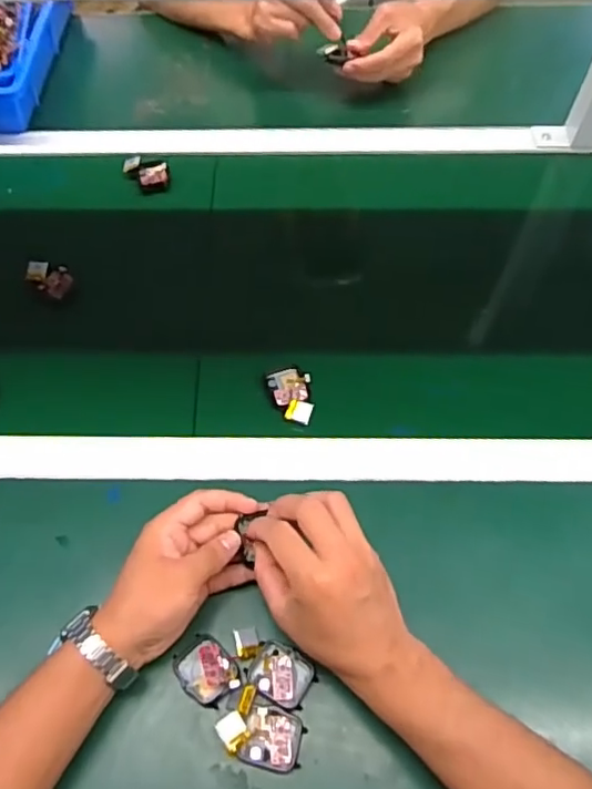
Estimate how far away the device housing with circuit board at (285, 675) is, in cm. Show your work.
Edge pixels: (253, 660), (307, 692)
True size: about 4.6 cm
Size in the image = sqrt((307 - 253)^2 + (692 - 660)^2) = 63 px
Focal length: about 630 px
Distance = focal length * true size / size in the image = 630 * 4.6 / 63 = 46.0 cm
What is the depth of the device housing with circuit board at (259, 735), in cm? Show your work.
Edge pixels: (215, 730), (303, 730)
True size: about 6.2 cm
Size in the image = 303 - 215 = 88 px
Distance = focal length * true size / size in the image = 630 * 6.2 / 88 = 44.4 cm
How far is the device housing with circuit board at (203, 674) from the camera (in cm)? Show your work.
Edge pixels: (195, 639), (240, 686)
True size: about 4.8 cm
Size in the image = sqrt((240 - 195)^2 + (686 - 639)^2) = 65 px
Distance = focal length * true size / size in the image = 630 * 4.8 / 65 = 46.5 cm
